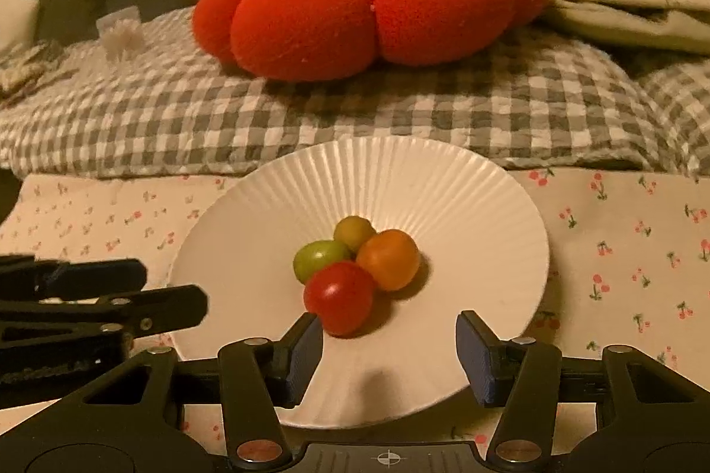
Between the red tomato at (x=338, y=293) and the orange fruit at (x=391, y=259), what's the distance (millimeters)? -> 36 mm
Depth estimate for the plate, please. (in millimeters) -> 261 mm
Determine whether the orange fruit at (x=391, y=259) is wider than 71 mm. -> nope
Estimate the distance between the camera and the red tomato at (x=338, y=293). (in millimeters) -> 224 mm
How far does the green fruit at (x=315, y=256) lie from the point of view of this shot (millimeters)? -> 254 mm
